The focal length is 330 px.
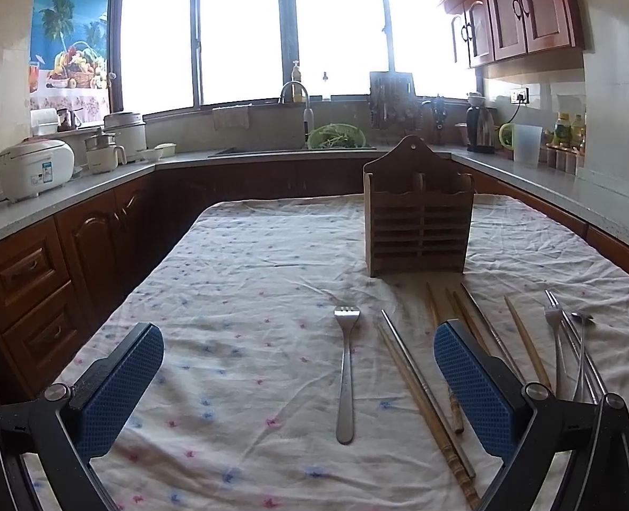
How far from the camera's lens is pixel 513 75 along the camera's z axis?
1.451m

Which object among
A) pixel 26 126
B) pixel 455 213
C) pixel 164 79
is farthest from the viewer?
pixel 164 79

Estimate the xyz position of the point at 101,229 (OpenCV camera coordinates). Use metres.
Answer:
(-0.815, -0.087, 1.068)

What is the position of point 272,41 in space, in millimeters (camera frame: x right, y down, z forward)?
(-269, -1425, 1848)

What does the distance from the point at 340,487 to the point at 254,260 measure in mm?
379

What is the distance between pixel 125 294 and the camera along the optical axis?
123.1cm

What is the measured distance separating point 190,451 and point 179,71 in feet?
7.871

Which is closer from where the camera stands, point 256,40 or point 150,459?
point 150,459

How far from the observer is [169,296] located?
0.404 m

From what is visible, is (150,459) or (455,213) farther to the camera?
(455,213)

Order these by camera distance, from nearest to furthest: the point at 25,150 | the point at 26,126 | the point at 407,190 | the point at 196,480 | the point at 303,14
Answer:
the point at 196,480
the point at 407,190
the point at 25,150
the point at 26,126
the point at 303,14

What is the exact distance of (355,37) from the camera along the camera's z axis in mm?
1818

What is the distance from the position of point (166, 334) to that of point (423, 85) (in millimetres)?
2190

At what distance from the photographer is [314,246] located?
55.0cm

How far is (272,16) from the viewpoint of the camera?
1.772 m

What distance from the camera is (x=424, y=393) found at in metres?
0.249

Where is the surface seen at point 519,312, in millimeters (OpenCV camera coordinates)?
(249, 73, 338)

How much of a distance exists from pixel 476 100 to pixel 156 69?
2258mm

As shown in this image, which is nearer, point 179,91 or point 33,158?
point 33,158

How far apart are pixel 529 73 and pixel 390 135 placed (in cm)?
92.1

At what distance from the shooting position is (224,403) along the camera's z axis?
245 millimetres

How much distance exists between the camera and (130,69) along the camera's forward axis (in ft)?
6.194

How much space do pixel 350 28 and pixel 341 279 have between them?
2050 millimetres
